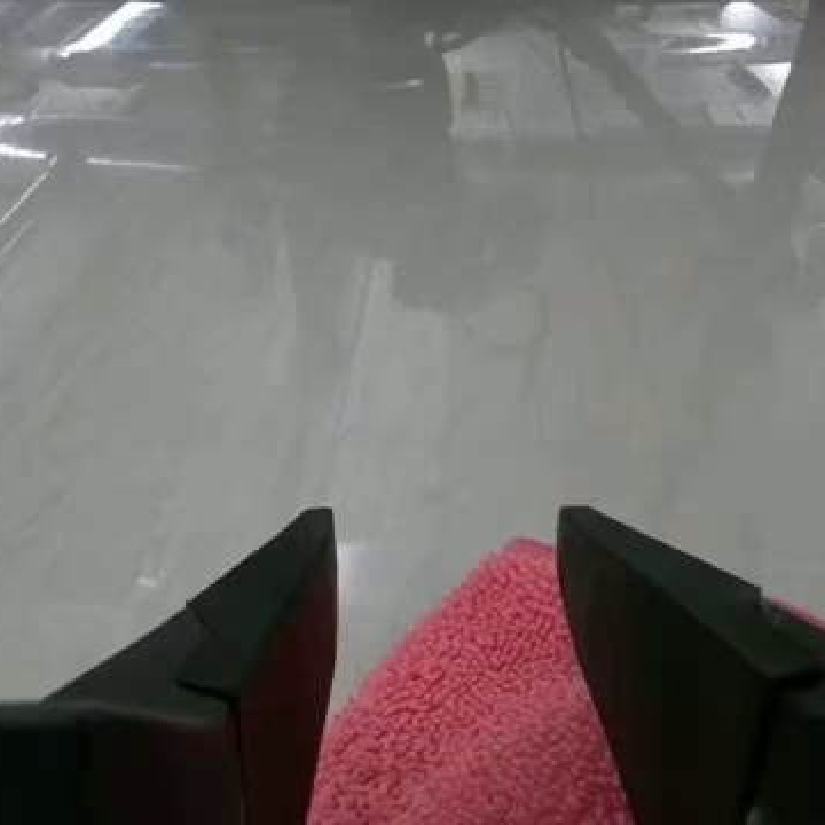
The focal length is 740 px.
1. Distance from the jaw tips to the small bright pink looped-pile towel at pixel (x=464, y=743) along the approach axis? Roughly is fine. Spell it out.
two centimetres
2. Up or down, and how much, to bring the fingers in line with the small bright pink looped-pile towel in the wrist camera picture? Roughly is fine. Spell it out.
six centimetres down
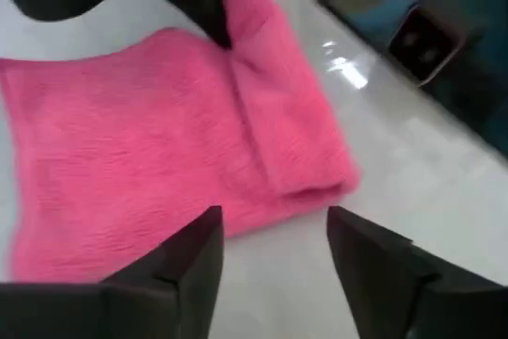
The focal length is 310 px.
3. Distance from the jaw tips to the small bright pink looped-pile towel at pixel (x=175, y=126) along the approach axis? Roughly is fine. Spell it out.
eight centimetres
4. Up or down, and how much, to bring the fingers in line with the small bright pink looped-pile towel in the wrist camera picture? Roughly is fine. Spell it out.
two centimetres up
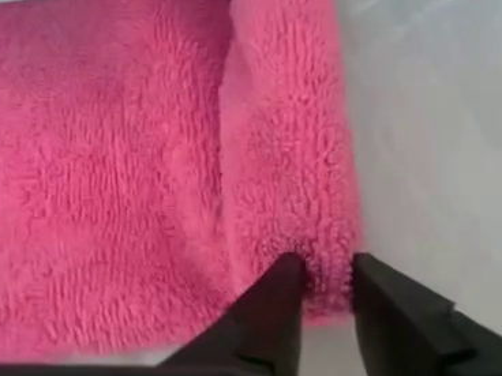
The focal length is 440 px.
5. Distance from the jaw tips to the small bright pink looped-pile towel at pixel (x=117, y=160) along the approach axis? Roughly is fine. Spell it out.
five centimetres
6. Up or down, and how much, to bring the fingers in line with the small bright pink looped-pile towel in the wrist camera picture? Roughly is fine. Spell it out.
two centimetres up
